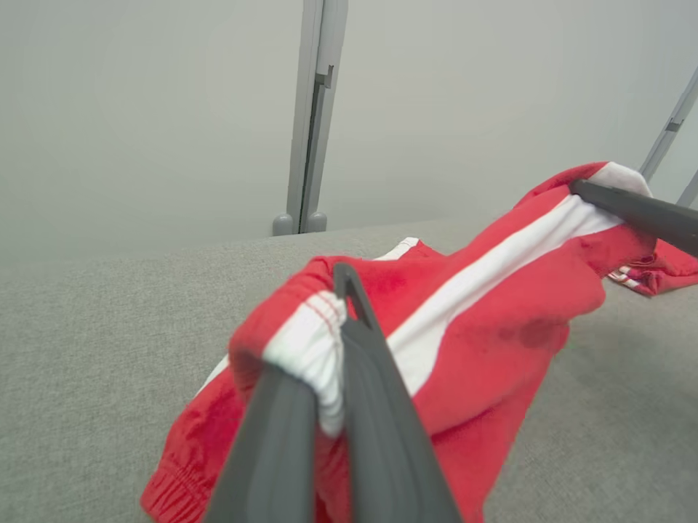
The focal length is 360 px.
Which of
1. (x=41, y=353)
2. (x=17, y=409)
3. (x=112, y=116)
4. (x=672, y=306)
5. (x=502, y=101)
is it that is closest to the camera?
(x=17, y=409)

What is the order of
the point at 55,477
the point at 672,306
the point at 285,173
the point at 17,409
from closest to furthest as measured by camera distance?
the point at 55,477
the point at 17,409
the point at 672,306
the point at 285,173

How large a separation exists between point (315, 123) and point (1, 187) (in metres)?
0.47

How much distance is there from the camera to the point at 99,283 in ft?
0.90

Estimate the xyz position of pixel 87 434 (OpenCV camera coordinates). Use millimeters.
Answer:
(-130, 86, 173)

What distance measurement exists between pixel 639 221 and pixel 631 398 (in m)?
0.12

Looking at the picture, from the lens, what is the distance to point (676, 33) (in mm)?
808

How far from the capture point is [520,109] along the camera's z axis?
77.8 cm

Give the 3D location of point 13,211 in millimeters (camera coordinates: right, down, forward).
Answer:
(-484, -72, 484)

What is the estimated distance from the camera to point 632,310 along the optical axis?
342mm

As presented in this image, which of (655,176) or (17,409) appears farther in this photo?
(655,176)

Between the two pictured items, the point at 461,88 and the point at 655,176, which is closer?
the point at 461,88

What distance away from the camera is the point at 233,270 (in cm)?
31.0

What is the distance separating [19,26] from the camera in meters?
0.38

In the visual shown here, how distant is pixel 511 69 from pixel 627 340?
61.7cm

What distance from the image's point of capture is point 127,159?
511mm

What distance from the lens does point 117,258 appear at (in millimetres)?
309

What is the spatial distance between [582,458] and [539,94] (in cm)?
79.6

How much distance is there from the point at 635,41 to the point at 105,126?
3.508ft

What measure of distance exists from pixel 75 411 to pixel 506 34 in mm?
823

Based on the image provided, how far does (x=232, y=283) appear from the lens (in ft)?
0.96

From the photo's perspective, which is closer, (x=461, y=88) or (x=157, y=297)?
(x=157, y=297)

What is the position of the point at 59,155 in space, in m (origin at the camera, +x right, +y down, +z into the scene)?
(-0.403, -0.149, 0.471)
